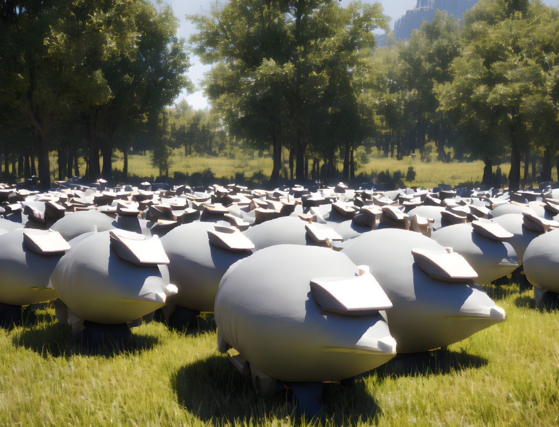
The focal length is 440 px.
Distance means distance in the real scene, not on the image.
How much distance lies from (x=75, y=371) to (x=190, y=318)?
1.95 metres

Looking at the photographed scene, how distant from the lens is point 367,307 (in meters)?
3.59

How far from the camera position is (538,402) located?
4.19m

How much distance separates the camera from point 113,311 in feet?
17.2

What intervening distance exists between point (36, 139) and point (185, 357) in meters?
34.1

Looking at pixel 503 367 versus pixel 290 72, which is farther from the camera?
pixel 290 72

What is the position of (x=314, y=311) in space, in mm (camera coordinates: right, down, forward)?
(297, 827, 3672)

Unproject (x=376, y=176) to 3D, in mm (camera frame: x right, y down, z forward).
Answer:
(11430, -4335, 51500)

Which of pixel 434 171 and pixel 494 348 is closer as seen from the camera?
pixel 494 348

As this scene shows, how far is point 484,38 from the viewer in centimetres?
3453

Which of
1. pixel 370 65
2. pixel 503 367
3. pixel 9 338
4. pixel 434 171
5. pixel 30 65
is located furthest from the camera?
pixel 434 171

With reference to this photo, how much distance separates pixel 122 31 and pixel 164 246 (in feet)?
96.5

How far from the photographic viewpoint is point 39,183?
32125 mm

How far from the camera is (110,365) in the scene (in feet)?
16.4

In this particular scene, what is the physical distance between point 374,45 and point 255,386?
42524mm

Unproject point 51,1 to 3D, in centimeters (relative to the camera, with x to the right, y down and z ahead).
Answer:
(-1409, -1312, 2697)

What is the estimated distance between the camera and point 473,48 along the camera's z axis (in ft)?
115

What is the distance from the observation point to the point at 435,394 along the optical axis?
14.2ft

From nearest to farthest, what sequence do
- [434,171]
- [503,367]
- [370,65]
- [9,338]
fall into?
[503,367]
[9,338]
[370,65]
[434,171]

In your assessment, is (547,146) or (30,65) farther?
(547,146)

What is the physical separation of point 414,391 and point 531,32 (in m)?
36.8

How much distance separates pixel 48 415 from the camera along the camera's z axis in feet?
13.1

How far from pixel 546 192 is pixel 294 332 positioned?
18305mm
